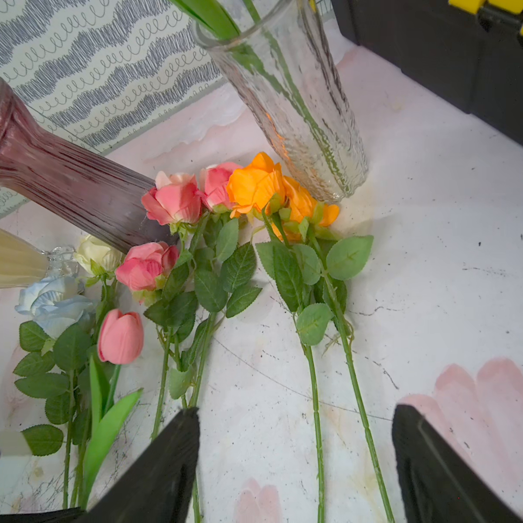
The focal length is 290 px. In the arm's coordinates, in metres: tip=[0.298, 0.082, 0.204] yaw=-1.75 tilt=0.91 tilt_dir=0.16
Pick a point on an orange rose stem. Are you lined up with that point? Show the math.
Orange rose stem: at (330, 287)
Going straight down, the gripper lands at: (379, 397)
Offset right in the picture ≈ -0.029 m
Offset up in the picture ≈ 0.085 m
Picture right, in the arm's axes = (cos(yaw), sin(yaw)) = (cos(-1.75), sin(-1.75)) = (-0.178, -0.984)
Picture up, in the arm's axes = (-sin(yaw), cos(yaw)) = (0.984, -0.178)
Move = offset right × picture right + offset up × picture up = -0.029 × (-0.178, -0.984) + 0.085 × (0.984, -0.178) = (0.089, 0.013) m
Target = tip + move = (0.298, 0.082) + (0.089, 0.013) = (0.387, 0.095) m
Length of the move = √(0.089² + 0.013²) = 0.090 m
Lined up (within 0.02 m)? 0.090 ≥ 0.02, so no
